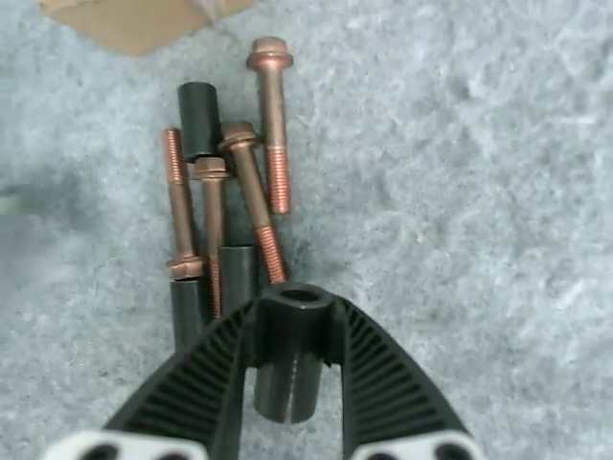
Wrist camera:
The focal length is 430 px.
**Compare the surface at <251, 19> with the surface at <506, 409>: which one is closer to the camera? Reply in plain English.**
The surface at <506, 409> is closest.

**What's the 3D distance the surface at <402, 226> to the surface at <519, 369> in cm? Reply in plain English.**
Straight line: 6.7 cm.

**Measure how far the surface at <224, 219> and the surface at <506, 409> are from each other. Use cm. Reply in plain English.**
Just about 13.8 cm.

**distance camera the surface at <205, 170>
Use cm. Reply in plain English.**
That's 19.3 cm.

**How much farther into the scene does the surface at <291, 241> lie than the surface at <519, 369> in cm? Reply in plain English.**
Looks like 3.6 cm.

